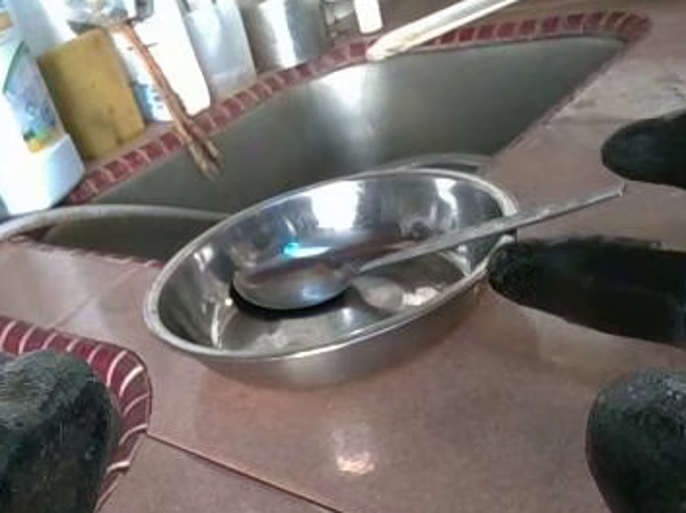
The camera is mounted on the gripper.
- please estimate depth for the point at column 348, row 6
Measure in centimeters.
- Roughly 83.6 cm from the viewpoint.
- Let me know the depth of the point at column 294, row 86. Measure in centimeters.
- The point at column 294, row 86 sits about 76.6 cm away.
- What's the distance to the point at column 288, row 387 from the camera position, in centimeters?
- Looks like 27.5 cm.
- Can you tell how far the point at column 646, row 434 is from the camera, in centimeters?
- Depth: 8.9 cm.
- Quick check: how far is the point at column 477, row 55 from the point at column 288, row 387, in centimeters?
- They're about 50.7 cm apart.
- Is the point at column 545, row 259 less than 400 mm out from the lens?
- yes
